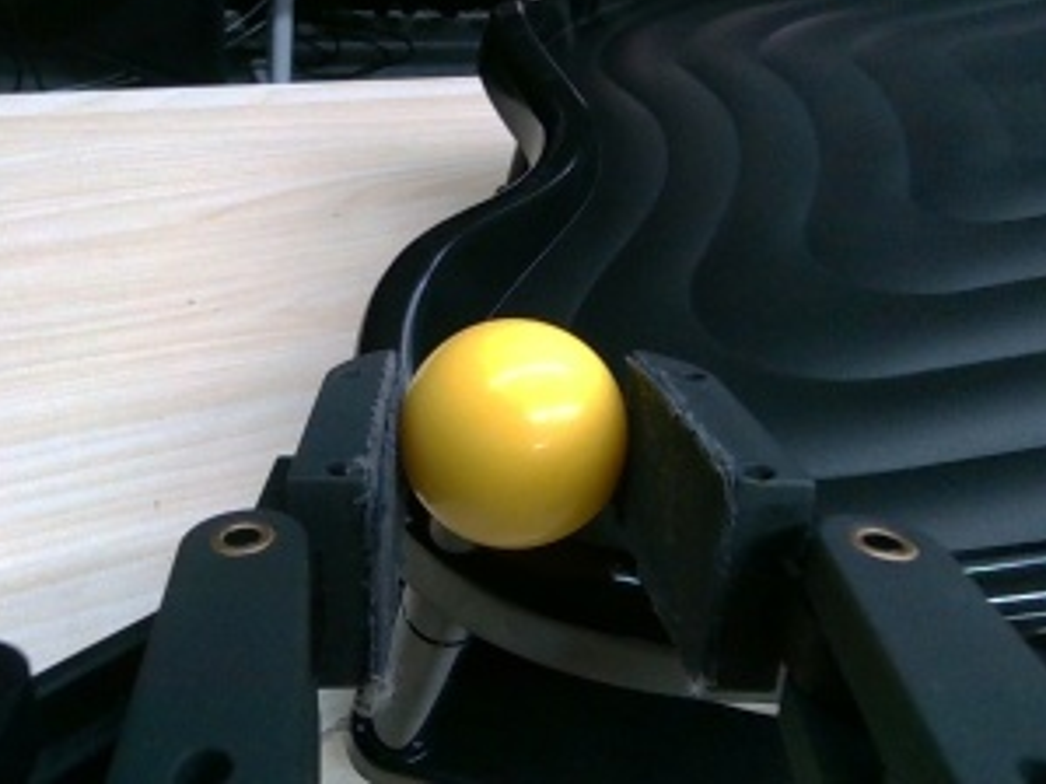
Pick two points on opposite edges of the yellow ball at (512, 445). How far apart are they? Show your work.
Actual size ≈ 2.9 cm
Edges: (512, 320), (512, 547)
Apparent size = 547 − 320 = 227 px
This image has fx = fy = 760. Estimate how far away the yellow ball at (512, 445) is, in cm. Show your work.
Distance from the camera = focal length × actual size / apparent size = 760 × 2.9 / 227 = 9.7 cm
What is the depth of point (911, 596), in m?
0.062
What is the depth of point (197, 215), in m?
0.334
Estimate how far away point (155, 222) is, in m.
0.326
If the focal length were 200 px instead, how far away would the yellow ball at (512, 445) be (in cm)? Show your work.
Distance from the camera = focal length × actual size / apparent size = 200 × 2.9 / 227 = 2.6 cm
